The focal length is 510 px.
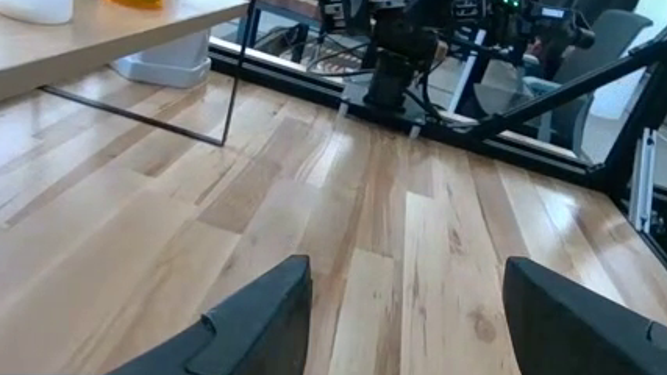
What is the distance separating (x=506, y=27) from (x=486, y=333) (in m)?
0.33

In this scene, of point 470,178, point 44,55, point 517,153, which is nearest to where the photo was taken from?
point 44,55

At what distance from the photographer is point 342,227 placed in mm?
451

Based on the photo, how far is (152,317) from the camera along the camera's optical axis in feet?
1.00

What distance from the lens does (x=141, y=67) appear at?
24.29 inches

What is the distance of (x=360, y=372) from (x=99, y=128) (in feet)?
1.13

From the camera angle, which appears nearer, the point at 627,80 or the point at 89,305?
the point at 89,305

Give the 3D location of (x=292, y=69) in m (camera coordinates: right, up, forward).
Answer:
(-0.061, 0.183, 0.793)

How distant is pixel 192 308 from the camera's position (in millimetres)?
320

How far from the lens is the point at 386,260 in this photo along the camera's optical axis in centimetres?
42.2

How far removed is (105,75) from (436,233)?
16.82 inches

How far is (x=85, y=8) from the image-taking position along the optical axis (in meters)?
0.29

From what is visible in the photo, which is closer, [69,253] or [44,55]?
[44,55]

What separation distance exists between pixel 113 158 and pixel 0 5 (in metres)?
0.22

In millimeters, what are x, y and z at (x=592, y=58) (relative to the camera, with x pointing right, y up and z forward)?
(968, 482, 1817)

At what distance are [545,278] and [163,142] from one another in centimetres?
46.5

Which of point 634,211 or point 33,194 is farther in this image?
point 634,211

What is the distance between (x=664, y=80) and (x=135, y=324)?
70.3 cm

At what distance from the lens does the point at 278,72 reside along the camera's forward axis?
30.64 inches

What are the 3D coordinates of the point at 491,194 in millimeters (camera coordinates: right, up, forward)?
(195, -9, 611)

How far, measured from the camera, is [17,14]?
0.24 metres

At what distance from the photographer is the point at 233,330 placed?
72 millimetres

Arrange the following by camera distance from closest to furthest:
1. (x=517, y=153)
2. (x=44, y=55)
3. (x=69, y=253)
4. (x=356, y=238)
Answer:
(x=44, y=55), (x=69, y=253), (x=356, y=238), (x=517, y=153)
